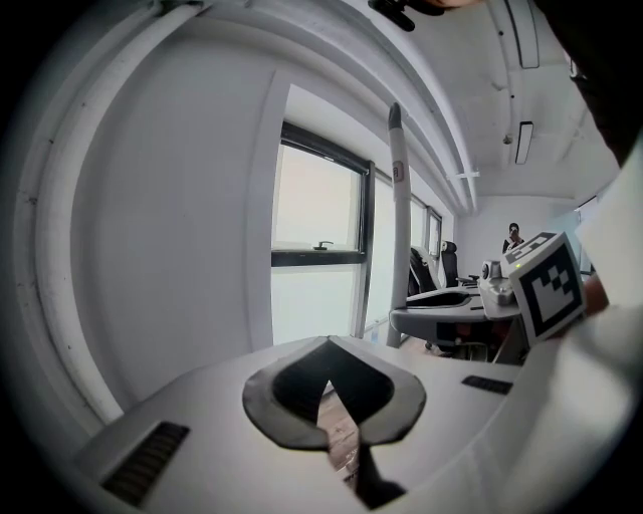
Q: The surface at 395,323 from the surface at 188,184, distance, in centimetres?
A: 65.1 cm
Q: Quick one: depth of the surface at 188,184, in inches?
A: 14.6 in
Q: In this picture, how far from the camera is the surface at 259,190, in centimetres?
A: 50.4 cm
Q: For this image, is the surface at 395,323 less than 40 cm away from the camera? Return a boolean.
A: True
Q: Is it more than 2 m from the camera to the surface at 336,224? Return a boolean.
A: False
